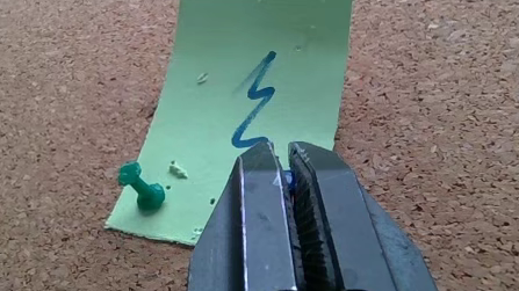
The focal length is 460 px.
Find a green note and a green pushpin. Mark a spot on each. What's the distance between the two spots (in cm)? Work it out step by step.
Green note: pixel (259, 57), depth ≈ 12.9 cm
Green pushpin: pixel (151, 195), depth ≈ 11.1 cm
Offset in the image plane ≈ 4.6 cm
Depth offset = 12.9 - 11.1 = 1.8 cm
Total distance = sqrt(offset in the image plane^2 + depth offset^2) = sqrt(4.6^2 + 1.8^2) = 4.9 cm
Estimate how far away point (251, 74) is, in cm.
12.8
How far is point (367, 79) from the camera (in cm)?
12.8
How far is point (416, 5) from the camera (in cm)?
14.3
